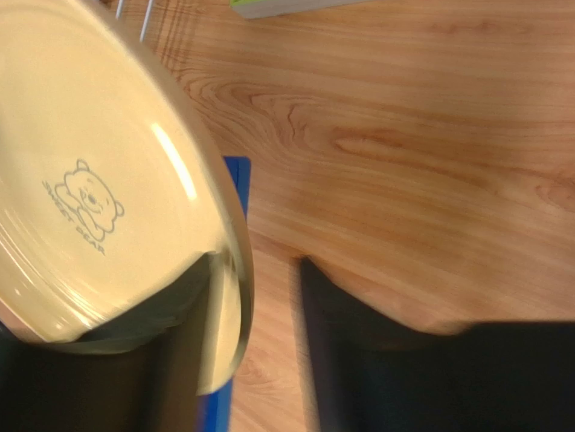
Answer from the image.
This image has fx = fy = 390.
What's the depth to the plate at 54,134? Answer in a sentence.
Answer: The plate at 54,134 sits about 15.7 centimetres away.
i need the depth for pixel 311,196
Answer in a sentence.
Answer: It's about 29.2 centimetres away.
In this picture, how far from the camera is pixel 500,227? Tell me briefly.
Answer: 23.5 centimetres or so.
